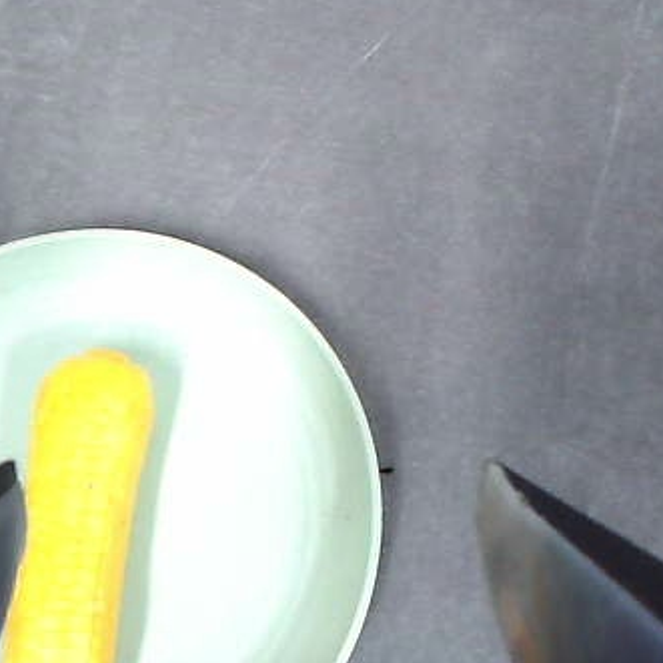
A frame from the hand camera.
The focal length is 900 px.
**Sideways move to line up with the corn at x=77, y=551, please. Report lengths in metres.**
left by 0.054 meters

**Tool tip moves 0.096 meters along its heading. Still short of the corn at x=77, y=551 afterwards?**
yes

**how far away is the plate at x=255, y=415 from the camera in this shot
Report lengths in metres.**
approx. 0.332 meters

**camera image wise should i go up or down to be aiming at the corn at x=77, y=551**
down

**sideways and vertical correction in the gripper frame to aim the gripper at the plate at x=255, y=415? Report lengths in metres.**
right by 0.002 meters and down by 0.084 meters

